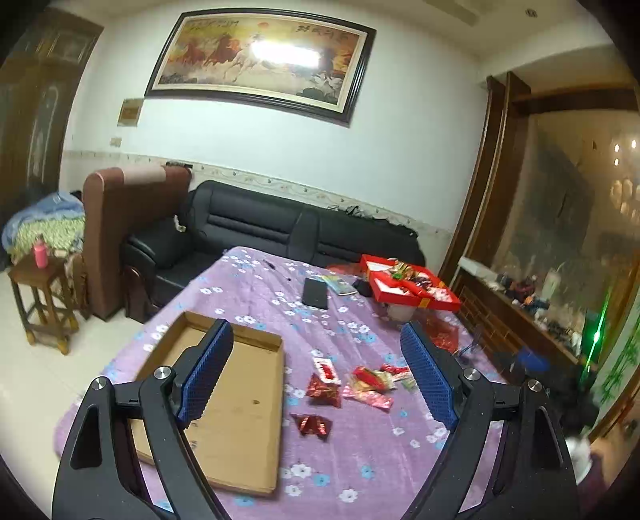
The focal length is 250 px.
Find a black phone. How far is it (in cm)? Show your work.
Location: (315, 293)
Opposite edges: (302, 292), (327, 295)
Apparent size = sqrt((327 - 302)^2 + (295 - 292)^2) = 25 px
Real size: about 7.8 cm
Depth = focal length * real size / apparent size = 250 * 7.8 / 25 = 78.0 cm
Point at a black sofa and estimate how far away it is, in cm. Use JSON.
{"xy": [280, 228], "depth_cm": 173.2}
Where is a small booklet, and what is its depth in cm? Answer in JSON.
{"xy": [340, 285], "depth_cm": 84.7}
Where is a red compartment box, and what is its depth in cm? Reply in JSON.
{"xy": [408, 284], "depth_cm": 65.0}
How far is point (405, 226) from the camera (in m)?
1.992
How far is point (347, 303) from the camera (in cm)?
75.9
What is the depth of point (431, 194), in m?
1.922
